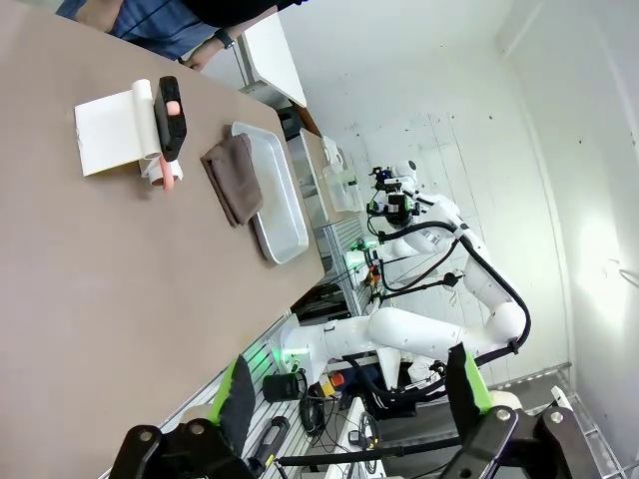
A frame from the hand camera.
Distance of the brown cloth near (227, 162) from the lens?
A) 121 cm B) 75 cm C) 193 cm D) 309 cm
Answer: B)
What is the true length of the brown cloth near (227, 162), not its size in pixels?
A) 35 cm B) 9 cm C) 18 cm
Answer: C)
